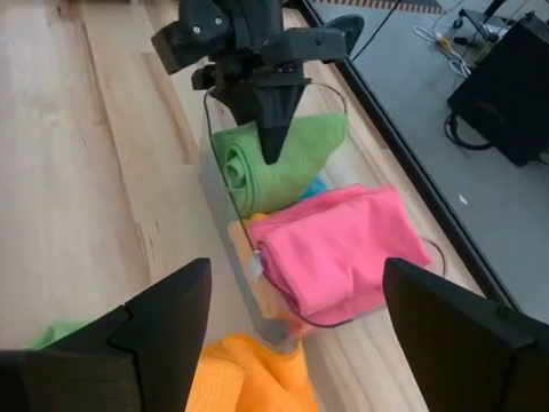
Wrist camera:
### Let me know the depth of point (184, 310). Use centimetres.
8 cm

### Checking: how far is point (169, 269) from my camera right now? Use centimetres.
36 cm

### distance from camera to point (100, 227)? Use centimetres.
36 cm

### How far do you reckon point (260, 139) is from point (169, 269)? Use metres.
0.16 m

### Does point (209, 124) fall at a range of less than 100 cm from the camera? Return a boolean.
True

